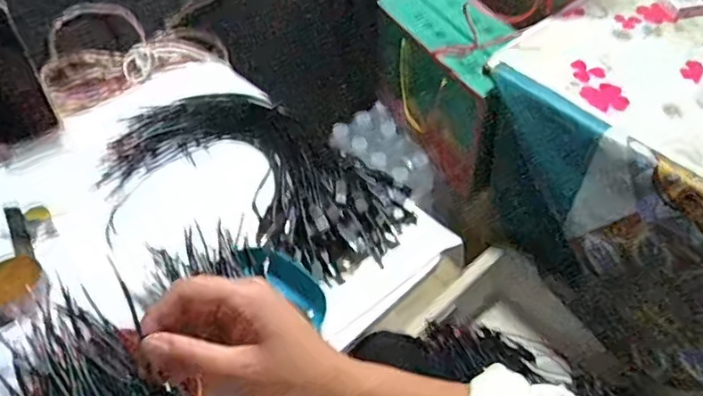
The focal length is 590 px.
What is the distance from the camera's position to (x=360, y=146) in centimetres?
119.3

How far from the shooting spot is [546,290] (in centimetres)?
103.5

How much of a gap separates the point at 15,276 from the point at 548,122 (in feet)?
2.242

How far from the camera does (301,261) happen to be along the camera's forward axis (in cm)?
62.9

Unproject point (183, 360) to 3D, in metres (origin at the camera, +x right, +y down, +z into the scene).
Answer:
(-0.096, 0.093, 0.342)

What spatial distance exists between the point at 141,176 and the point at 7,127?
182mm

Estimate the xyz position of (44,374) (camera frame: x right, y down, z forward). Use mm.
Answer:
(-272, 156, 534)

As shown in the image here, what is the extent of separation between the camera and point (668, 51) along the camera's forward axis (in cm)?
88.6

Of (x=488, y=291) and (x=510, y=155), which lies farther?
(x=488, y=291)

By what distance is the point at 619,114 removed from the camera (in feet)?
2.581

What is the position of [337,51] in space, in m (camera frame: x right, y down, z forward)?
(-0.027, -0.285, 1.143)

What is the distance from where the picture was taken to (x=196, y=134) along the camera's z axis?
798mm

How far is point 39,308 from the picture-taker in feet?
1.848

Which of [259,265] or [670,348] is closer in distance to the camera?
[259,265]

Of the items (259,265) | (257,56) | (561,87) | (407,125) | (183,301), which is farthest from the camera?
(407,125)

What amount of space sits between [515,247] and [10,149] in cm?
79.3

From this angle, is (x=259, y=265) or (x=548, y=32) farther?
(x=548, y=32)

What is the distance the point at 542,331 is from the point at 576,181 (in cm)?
34.8

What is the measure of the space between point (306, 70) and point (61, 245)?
0.572m

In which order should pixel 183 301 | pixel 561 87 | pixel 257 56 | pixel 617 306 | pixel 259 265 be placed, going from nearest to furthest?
pixel 183 301 < pixel 259 265 < pixel 561 87 < pixel 617 306 < pixel 257 56

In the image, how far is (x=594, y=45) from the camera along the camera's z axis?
0.878m

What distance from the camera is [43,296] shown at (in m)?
0.569

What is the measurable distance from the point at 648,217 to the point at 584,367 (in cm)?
37.1
